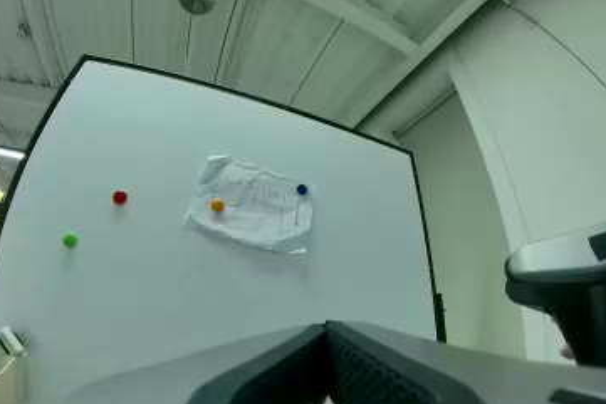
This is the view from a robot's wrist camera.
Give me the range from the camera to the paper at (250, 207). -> approximately 61.3cm
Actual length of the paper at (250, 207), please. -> approximately 30.0cm
